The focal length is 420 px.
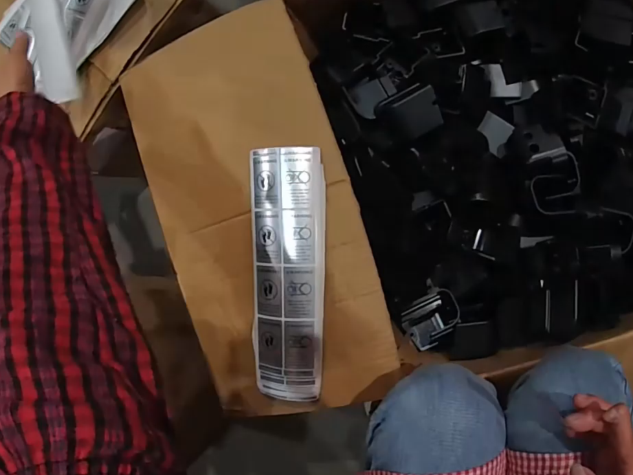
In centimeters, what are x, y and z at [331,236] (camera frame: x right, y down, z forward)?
(1.7, -0.1, 48.7)

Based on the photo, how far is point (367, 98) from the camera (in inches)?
22.58

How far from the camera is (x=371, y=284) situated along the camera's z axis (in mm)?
481

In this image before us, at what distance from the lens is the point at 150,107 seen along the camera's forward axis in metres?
0.51

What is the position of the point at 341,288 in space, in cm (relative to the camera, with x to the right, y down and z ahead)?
(3.0, 5.9, 48.9)

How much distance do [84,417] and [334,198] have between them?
376 mm

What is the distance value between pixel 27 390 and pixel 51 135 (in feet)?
0.68

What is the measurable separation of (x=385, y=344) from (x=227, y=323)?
19.7 cm

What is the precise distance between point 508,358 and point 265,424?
1.638 ft

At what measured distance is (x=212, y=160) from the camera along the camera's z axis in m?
0.50

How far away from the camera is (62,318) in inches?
6.95

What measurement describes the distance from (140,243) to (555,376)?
767mm

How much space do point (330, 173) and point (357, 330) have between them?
0.596ft

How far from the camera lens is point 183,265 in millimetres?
527

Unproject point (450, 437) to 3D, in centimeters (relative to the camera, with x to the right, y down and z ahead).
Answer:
(12.0, 16.6, 32.0)

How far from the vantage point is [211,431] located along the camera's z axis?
717mm

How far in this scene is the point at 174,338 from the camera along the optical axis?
0.58 meters

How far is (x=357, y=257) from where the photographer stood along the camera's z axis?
482 millimetres
